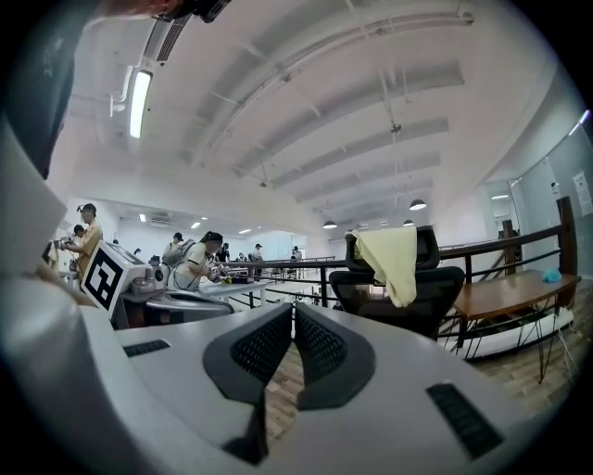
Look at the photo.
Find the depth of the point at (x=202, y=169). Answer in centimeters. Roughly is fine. ~338 centimeters
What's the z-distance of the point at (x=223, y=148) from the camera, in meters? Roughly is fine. ~2.85 meters
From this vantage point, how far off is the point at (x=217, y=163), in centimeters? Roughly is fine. ~334 centimeters
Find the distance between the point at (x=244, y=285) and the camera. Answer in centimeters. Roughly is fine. ~173 centimeters
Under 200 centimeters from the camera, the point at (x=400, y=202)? nope
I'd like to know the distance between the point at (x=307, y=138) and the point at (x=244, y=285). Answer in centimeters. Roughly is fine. ~329 centimeters
